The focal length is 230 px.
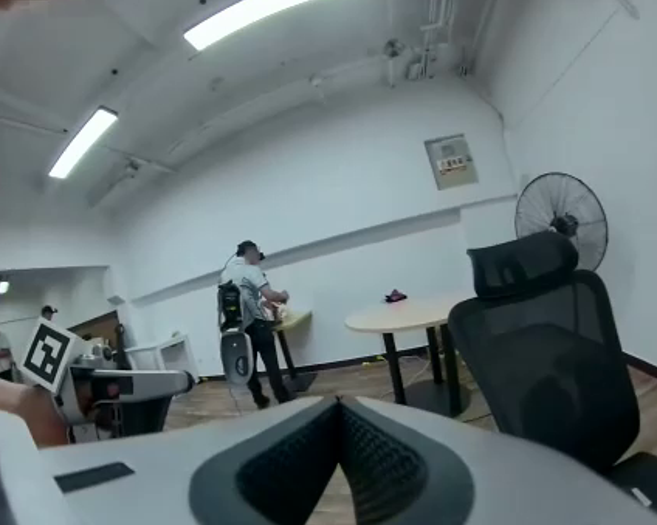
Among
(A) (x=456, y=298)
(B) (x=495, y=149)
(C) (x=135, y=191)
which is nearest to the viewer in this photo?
(A) (x=456, y=298)

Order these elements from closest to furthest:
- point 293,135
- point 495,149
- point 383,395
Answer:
point 383,395 < point 495,149 < point 293,135

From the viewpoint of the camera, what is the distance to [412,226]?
2318 mm

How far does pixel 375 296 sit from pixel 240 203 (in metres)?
1.909

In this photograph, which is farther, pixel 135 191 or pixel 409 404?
pixel 135 191

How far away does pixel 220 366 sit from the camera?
286.8cm

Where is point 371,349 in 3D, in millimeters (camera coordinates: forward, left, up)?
(2447, -469, -964)

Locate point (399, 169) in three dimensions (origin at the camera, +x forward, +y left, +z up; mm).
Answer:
(2277, -715, 971)

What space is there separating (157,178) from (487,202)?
4.386 meters

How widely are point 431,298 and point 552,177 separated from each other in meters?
1.221

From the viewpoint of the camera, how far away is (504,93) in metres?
1.701

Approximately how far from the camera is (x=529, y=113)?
1.480m

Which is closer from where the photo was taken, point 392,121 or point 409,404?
point 409,404

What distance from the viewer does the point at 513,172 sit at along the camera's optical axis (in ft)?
6.431

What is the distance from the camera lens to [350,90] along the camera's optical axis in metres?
2.382

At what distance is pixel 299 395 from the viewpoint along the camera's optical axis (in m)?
2.017

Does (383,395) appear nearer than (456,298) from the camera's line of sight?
No

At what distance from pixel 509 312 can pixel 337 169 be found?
226.9cm

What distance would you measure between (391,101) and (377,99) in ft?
0.511

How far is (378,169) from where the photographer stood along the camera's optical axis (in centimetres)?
232.8

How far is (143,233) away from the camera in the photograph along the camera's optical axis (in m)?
3.168

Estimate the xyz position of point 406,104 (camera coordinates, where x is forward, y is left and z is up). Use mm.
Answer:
(2236, -826, 1751)

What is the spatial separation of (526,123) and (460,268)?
1.576 m
